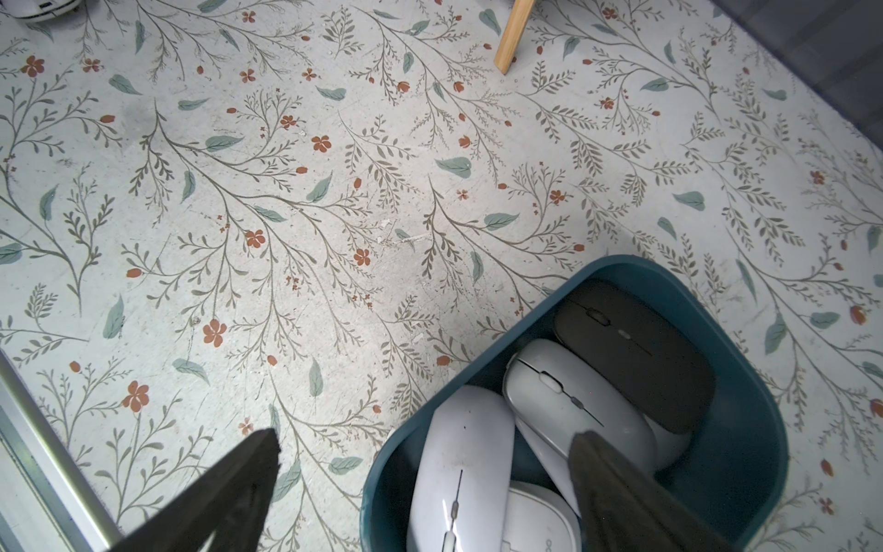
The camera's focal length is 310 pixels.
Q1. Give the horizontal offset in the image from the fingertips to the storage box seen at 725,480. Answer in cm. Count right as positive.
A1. 18.9

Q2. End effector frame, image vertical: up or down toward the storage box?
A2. down

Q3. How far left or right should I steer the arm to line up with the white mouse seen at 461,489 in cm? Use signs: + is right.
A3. 1.9

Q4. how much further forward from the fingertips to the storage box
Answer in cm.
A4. 6.0

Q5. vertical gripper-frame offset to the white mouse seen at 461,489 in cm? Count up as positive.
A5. -10.9

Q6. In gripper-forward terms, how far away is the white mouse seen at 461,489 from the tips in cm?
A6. 5.1

